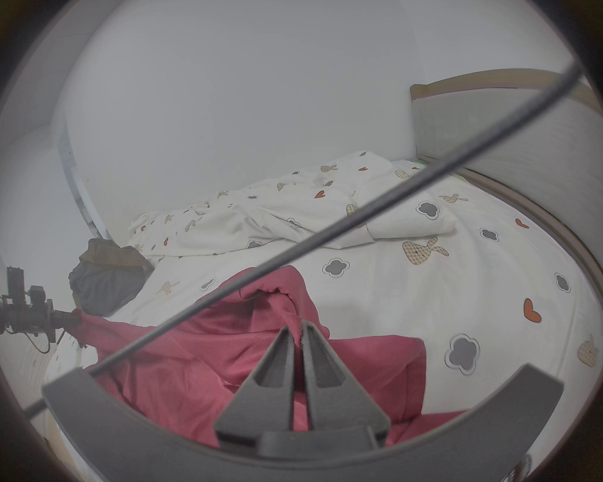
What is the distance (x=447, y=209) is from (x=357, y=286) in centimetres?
23.3

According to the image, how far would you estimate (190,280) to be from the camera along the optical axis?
14.78 inches

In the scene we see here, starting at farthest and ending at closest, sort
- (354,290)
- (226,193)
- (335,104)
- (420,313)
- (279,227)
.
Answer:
(226,193), (335,104), (279,227), (354,290), (420,313)

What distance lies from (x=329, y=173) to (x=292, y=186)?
209mm

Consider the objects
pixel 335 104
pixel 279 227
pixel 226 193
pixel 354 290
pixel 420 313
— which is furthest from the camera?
pixel 226 193

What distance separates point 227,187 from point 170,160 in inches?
17.38

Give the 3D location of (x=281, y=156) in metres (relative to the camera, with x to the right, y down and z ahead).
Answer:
(-0.106, -0.448, 0.810)

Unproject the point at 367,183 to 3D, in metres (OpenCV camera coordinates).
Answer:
(0.173, -0.149, 0.398)

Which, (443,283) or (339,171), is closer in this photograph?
(443,283)

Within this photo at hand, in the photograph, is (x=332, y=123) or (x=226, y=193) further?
(x=226, y=193)

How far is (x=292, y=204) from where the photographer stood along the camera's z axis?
40.1 centimetres

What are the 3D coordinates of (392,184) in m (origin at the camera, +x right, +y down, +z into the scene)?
(0.223, -0.139, 0.360)

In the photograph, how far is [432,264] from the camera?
221mm

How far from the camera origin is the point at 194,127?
70.7cm

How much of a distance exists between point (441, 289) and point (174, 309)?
503 mm

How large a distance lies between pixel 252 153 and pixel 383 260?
0.844 meters

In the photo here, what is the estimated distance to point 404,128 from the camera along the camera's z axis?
694 millimetres

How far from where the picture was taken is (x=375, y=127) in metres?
0.710

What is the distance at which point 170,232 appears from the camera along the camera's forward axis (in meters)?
0.682

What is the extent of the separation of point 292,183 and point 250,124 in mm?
447

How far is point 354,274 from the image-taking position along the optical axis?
0.260m

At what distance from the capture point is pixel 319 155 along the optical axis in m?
0.802

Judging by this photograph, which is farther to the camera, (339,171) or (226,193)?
(226,193)
